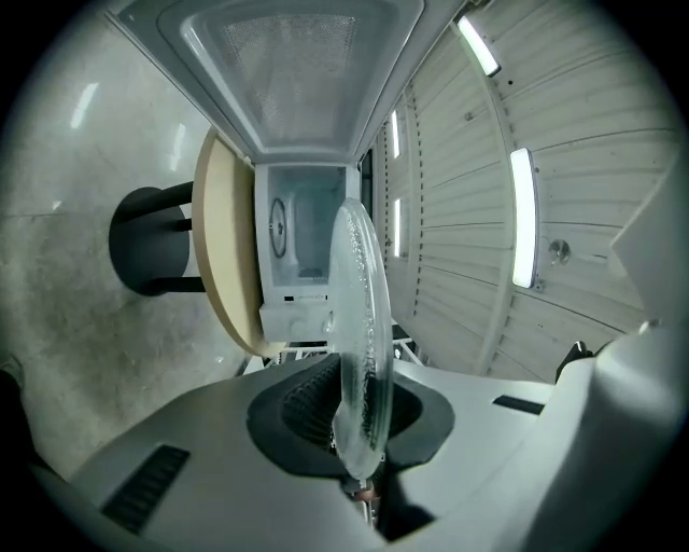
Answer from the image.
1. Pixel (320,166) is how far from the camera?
0.34 m
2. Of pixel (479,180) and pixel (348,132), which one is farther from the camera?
Pixel (479,180)
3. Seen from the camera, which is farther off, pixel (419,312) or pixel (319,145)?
Pixel (419,312)
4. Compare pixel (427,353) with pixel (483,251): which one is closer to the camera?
Pixel (483,251)
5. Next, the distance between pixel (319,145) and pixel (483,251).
2.36 m
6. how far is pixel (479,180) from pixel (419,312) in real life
2.65 m
